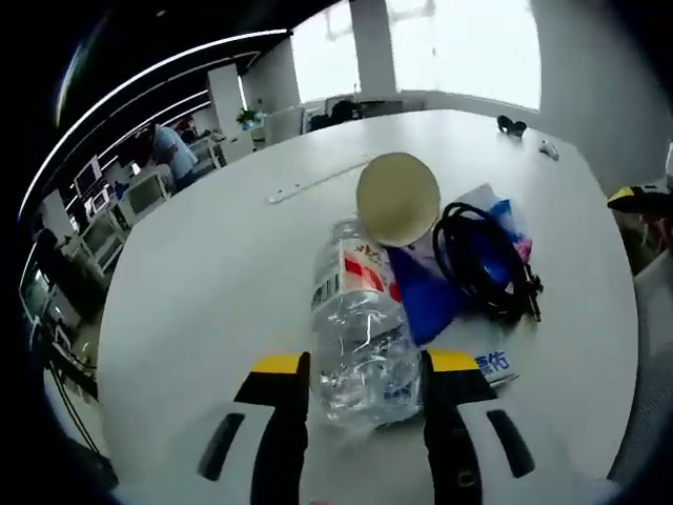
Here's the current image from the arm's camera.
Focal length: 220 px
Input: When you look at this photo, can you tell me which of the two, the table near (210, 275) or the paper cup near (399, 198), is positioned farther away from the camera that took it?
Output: Probably the table.
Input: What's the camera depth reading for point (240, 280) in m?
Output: About 0.229 m.
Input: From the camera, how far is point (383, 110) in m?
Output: I'd say 2.119 m.
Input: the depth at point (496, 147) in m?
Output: Its depth is about 0.528 m.
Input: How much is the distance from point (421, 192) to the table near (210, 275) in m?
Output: They're about 0.262 m apart.
